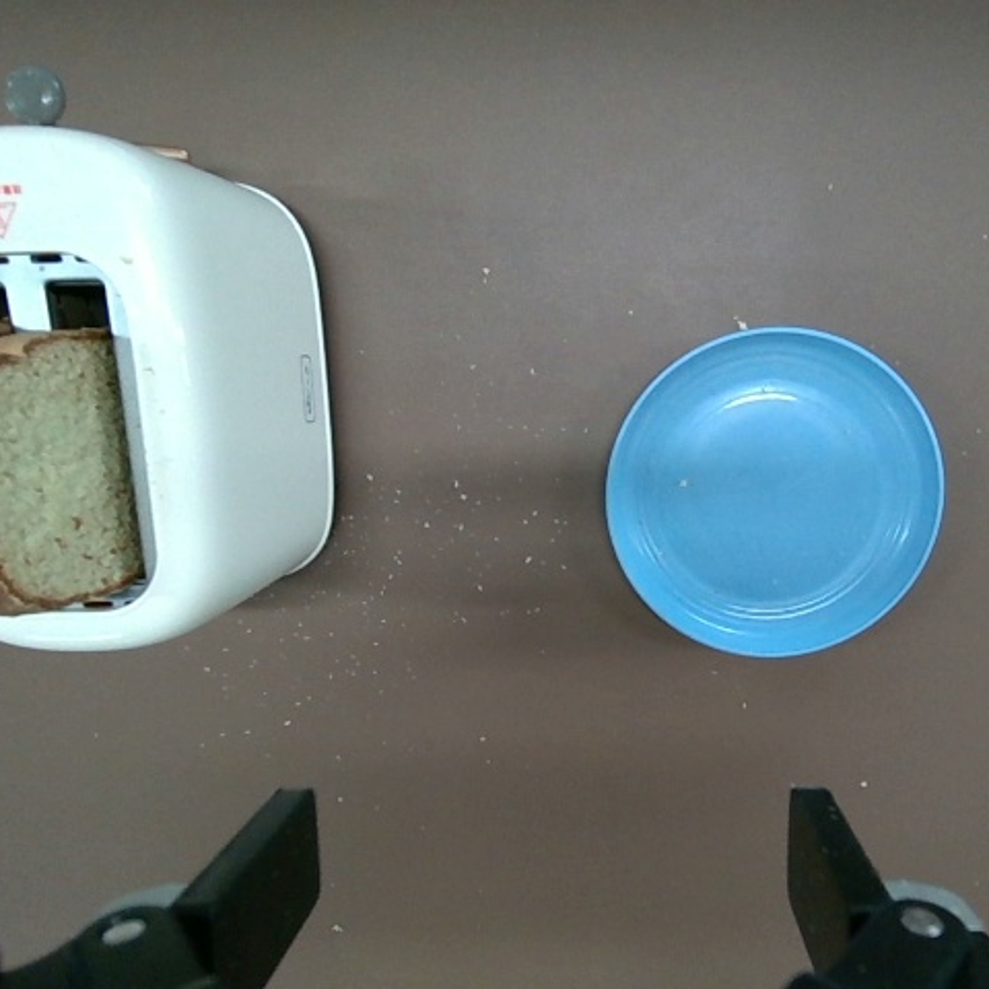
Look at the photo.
How much space is there between your fingertips and the blue plate @ x=775, y=493 (inches)? Just the number.
=> 13.9
Gripper-to-toaster @ x=71, y=227 alignment offset, please. Measure in inches.
=> 8.0 to the left; 6.2 up
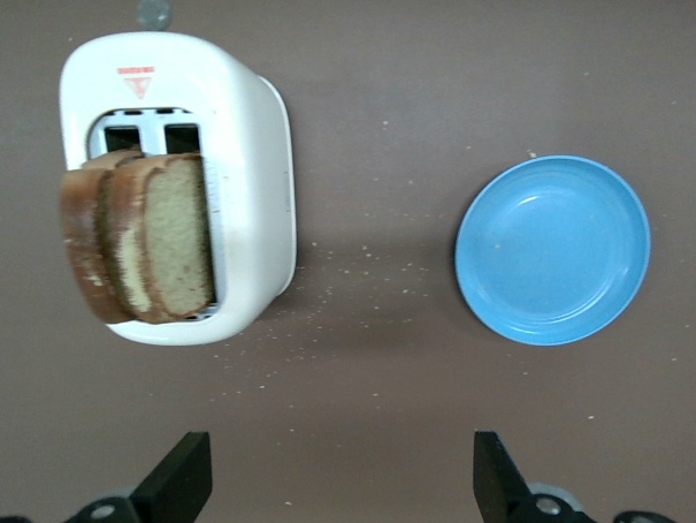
How much space is there between your fingertips and the bread slice @ x=157, y=214 (inches)? Just the number.
=> 7.1
Gripper-to-blue plate @ x=553, y=244 alignment offset, please. Measure in inches.
=> 8.0 to the right; 2.5 up
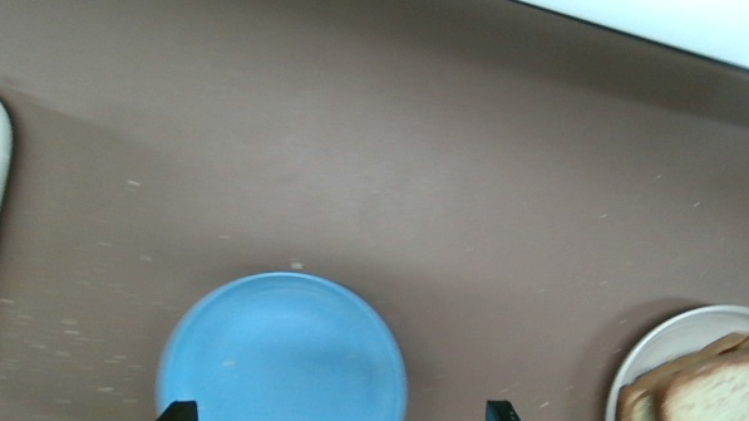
How much space is there between your fingertips and the beige plate @ x=686, y=333 (inches)? Just the number.
=> 15.6
